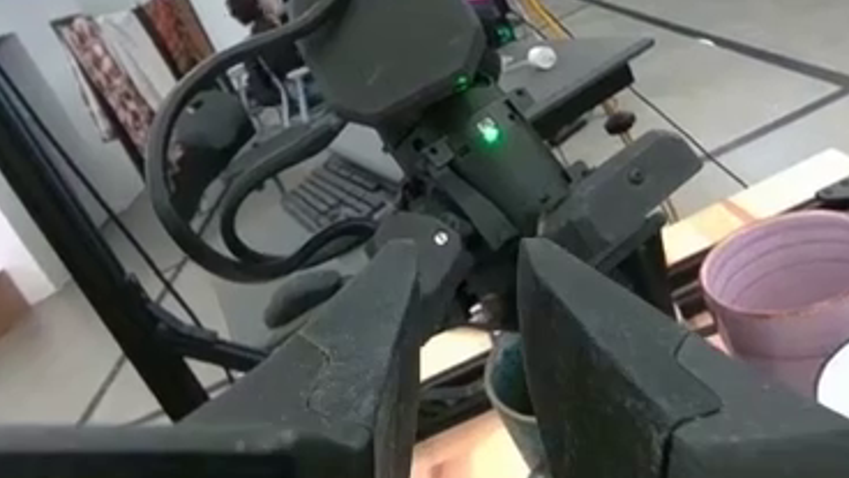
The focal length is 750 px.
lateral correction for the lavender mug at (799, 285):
7.7 inches to the right
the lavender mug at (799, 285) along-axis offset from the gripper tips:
9.5 inches
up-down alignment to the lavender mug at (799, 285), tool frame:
6.0 inches down
